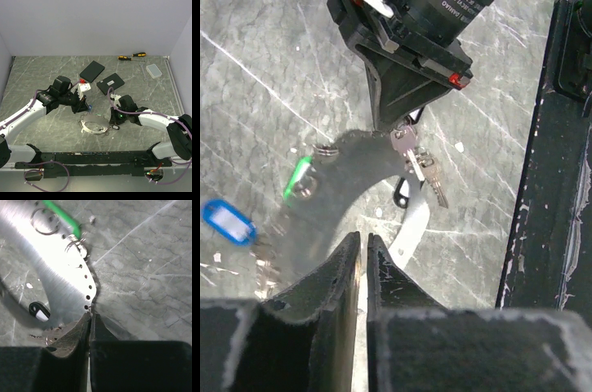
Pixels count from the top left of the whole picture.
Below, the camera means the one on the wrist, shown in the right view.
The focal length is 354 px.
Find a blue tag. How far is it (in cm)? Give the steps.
Pixel: (228, 221)
Edges: (205, 203), (254, 241)
Size in the image = sqrt((254 - 205)^2 + (241 - 203)^2) = 62 px
True size ≈ 5.1 cm
Distance = focal length * true size / size in the image = 354 * 5.1 / 62 = 29.1 cm
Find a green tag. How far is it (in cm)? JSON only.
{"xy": [298, 177], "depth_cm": 31.4}
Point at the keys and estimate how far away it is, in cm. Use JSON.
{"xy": [424, 161], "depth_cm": 34.2}
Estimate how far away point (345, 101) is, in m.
0.334
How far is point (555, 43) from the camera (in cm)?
39.6
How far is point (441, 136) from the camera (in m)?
0.350
